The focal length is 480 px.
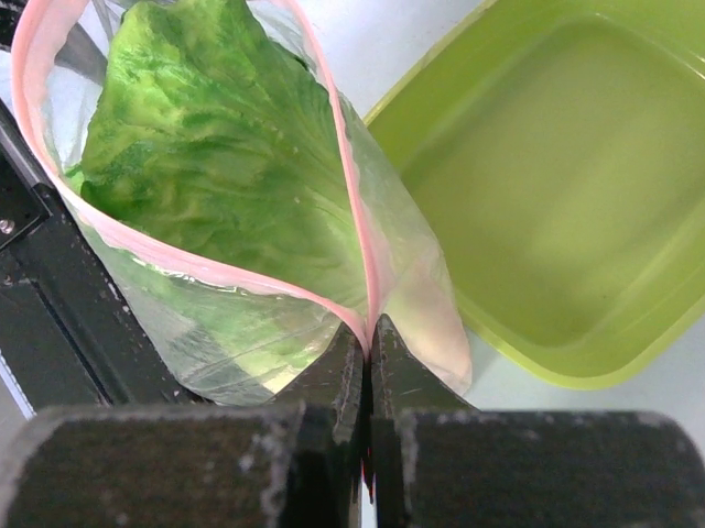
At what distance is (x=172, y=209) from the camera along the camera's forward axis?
0.487 feet

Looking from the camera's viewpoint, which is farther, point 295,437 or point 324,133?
point 324,133

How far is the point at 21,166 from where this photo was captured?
503 mm

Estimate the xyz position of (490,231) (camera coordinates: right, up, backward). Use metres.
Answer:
(0.124, 0.029, -0.421)

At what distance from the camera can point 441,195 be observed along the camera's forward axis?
1.430 feet

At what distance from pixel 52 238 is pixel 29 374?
0.132m

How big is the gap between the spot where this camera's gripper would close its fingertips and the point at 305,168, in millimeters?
53

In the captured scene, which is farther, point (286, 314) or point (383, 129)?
point (383, 129)

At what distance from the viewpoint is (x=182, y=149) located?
0.486ft

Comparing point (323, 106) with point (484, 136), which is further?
point (484, 136)

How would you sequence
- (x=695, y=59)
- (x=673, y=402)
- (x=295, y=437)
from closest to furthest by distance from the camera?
(x=295, y=437)
(x=673, y=402)
(x=695, y=59)

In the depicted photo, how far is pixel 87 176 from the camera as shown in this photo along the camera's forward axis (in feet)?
0.475

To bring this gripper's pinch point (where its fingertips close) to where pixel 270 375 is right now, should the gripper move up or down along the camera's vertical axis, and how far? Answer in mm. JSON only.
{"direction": "down", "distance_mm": 19}

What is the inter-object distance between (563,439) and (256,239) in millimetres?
130

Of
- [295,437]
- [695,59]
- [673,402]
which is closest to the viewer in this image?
[295,437]

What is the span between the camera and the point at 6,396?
0.442 metres

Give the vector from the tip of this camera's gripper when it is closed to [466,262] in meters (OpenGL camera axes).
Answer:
(0.096, 0.019, -0.268)

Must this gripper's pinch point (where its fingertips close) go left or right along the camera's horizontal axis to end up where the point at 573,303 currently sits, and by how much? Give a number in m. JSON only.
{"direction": "right", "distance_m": 0.183}

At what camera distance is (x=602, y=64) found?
17.64 inches

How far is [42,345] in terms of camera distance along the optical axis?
44.8 cm

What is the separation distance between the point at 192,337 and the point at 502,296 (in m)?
0.310

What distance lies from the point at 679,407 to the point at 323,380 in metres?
0.397

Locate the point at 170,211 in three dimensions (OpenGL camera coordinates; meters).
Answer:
(-0.056, 0.016, -0.148)

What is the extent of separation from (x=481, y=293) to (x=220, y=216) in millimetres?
303

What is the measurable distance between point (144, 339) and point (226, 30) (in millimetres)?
354

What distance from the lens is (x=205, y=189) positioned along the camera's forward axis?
150 millimetres

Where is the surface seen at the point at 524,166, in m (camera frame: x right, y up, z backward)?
(0.160, 0.090, -0.432)
